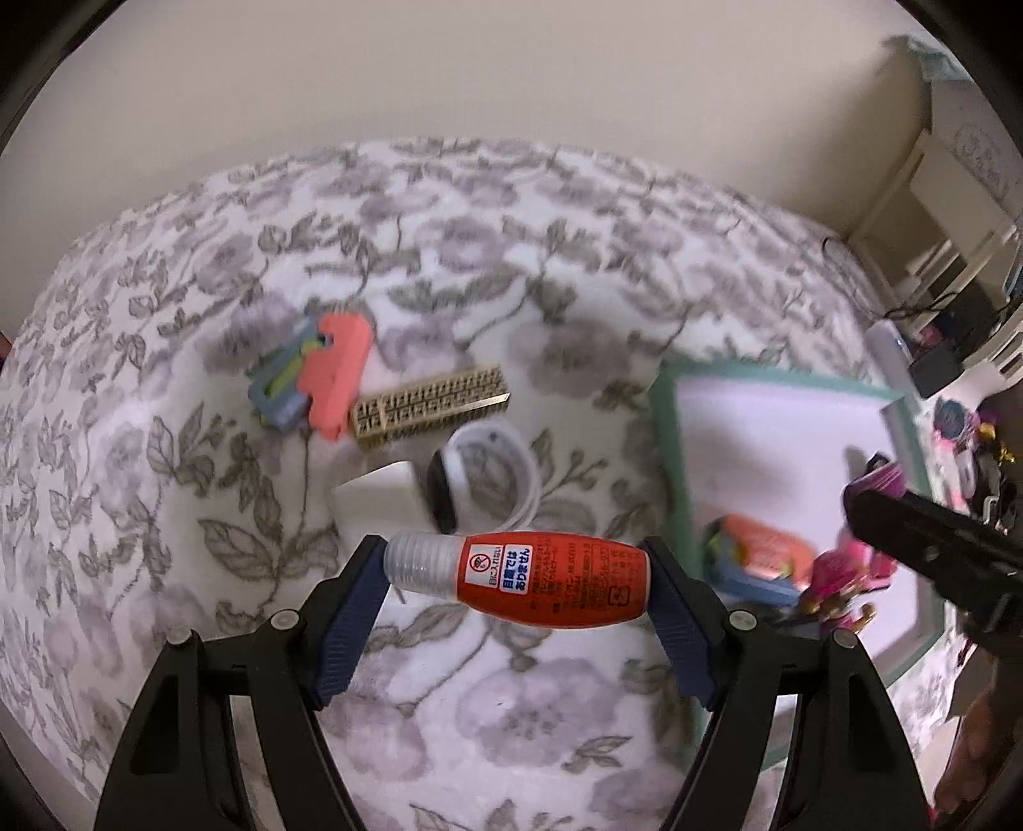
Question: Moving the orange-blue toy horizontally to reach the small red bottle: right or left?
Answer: right

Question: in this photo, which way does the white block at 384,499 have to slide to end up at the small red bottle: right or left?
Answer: right

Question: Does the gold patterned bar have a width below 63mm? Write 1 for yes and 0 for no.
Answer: 1

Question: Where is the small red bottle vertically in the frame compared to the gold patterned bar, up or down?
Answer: down

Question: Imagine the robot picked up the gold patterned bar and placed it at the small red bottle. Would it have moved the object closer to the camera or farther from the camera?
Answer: closer

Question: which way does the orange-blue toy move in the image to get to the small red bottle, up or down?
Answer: down

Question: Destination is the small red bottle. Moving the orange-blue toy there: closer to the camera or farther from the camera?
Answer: closer

